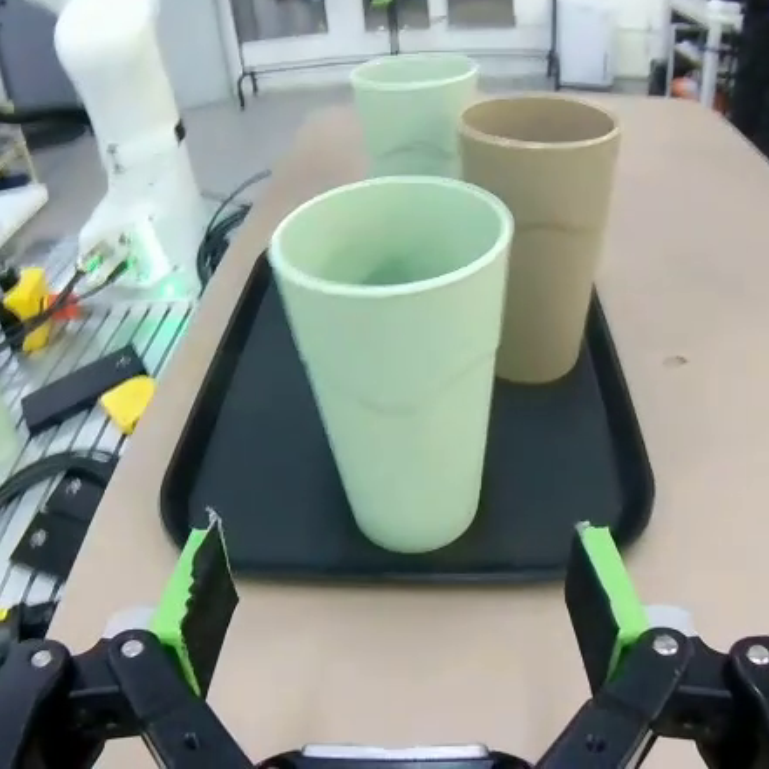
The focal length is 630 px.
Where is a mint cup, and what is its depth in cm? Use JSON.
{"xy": [389, 267], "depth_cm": 27.8}
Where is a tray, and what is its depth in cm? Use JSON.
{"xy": [567, 455], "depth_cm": 33.6}
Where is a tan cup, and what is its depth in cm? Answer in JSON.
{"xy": [541, 150], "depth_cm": 27.8}
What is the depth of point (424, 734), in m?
0.23
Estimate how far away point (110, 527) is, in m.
0.33
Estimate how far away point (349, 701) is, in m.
0.25
